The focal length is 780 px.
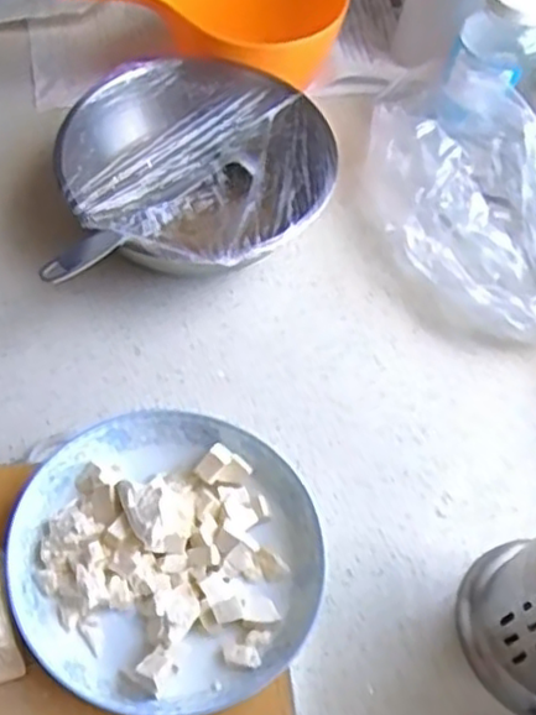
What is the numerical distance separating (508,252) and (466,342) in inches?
2.92

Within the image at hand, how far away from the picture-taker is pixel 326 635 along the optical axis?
0.51m

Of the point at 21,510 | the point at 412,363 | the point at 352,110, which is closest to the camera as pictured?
the point at 21,510

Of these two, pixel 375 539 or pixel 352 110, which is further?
pixel 352 110

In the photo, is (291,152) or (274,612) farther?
(291,152)

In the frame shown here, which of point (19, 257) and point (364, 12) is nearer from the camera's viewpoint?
point (19, 257)

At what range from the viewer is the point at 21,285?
2.084 ft

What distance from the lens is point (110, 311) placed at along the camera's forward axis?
62.8 centimetres

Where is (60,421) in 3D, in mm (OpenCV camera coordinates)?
(-154, 47, 565)

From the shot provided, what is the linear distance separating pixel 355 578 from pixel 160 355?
224 millimetres

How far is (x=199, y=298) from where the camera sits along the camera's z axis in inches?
25.50

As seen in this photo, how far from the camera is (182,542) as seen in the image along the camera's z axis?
490mm

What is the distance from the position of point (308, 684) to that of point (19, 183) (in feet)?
1.59

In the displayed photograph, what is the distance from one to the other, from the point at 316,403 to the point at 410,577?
0.14m

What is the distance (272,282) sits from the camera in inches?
26.02

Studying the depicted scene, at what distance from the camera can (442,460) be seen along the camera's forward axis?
590 millimetres

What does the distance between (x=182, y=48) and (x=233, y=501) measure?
417 mm

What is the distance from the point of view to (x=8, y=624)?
44.4 cm

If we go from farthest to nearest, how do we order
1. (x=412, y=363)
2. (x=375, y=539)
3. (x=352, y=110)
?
(x=352, y=110), (x=412, y=363), (x=375, y=539)

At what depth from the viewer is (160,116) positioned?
0.66 meters

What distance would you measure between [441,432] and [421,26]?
16.87 inches

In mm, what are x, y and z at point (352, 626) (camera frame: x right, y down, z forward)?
(54, 177, 515)

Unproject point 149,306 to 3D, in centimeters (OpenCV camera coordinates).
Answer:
(-9.8, -4.1, 63.9)
